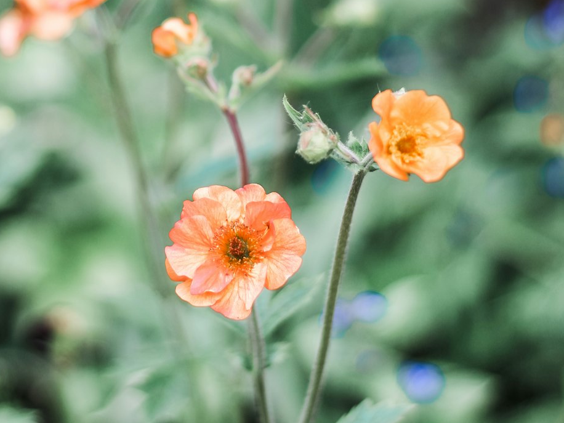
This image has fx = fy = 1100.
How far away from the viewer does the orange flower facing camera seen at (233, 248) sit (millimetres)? 286 mm
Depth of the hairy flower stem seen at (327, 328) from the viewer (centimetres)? 29 cm
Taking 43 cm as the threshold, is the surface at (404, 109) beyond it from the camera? no
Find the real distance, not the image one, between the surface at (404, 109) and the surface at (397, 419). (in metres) 0.09 m
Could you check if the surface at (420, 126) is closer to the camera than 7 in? no
